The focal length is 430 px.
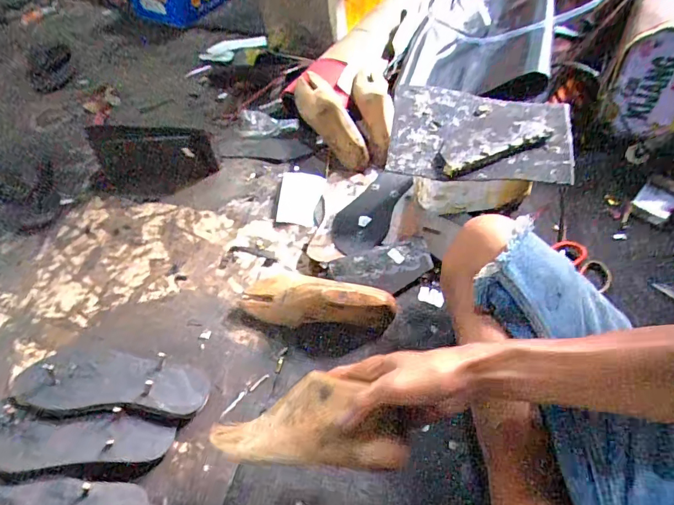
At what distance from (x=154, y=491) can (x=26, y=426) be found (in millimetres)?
179

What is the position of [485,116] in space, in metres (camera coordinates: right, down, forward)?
(0.231, -0.213, 0.669)

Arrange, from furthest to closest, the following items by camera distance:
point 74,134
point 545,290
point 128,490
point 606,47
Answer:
point 74,134 > point 606,47 > point 128,490 > point 545,290

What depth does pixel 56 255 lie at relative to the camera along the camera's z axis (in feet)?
2.53

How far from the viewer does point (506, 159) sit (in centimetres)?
61.2

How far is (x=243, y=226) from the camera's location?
76.5cm

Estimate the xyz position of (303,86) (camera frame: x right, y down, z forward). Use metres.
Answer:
(-0.068, -0.338, 0.876)

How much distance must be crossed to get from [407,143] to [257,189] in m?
0.31

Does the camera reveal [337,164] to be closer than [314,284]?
No

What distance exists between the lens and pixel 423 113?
2.243 feet

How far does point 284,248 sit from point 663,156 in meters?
0.68

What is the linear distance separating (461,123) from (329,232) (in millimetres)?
270

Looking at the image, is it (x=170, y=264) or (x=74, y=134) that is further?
(x=74, y=134)

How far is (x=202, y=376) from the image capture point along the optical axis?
60.0 cm

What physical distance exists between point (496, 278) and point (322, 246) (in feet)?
0.98

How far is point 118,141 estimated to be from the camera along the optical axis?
2.749 ft

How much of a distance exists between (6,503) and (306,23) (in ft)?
3.37

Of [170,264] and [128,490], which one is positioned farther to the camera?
[170,264]

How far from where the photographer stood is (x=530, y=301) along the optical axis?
461 mm

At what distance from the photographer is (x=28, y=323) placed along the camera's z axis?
683 millimetres

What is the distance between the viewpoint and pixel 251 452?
16.77 inches

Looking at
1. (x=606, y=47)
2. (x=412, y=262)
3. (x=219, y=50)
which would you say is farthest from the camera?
(x=219, y=50)

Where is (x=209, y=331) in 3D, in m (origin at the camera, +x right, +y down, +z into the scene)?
(-0.192, 0.120, 0.649)
